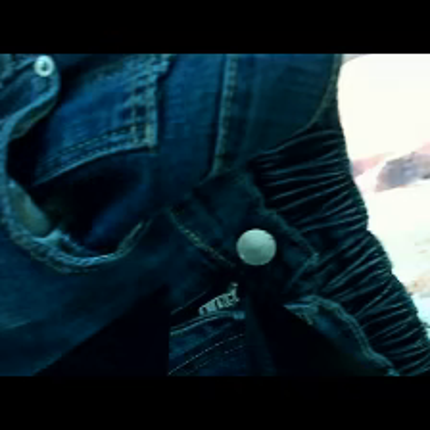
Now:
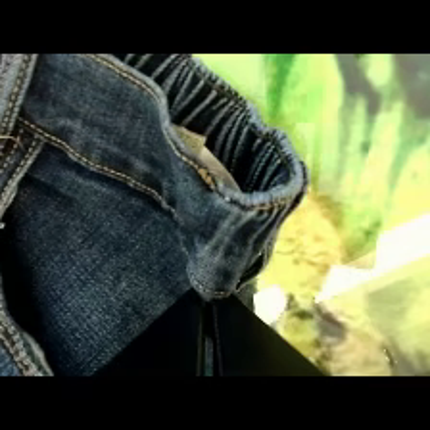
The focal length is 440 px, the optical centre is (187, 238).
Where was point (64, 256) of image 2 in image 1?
out of view
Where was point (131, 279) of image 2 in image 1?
out of view
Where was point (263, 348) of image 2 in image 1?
on the gripper
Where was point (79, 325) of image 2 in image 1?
out of view
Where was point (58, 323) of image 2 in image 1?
out of view
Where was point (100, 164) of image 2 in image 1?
out of view
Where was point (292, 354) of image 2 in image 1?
on the gripper
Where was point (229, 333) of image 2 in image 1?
on the gripper
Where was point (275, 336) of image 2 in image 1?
on the gripper
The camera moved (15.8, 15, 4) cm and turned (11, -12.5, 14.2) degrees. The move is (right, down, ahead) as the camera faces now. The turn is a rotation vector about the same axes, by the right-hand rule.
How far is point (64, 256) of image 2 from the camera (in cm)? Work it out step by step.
Same point in image 1: out of view, so can't triangulate
Estimated depth ≈ 14.7 cm
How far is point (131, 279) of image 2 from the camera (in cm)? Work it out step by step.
Same point in image 1: out of view, so can't triangulate
Estimated depth ≈ 14.0 cm
